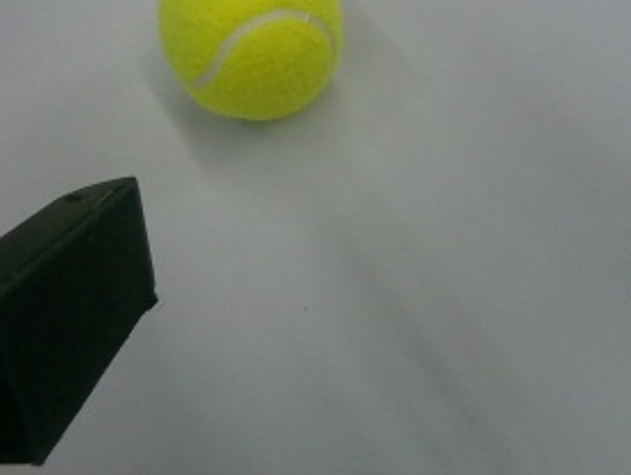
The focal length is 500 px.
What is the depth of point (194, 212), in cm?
19.3
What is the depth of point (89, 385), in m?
0.072
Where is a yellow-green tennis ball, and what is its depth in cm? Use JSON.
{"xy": [250, 12], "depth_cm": 15.5}
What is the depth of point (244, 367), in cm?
17.5
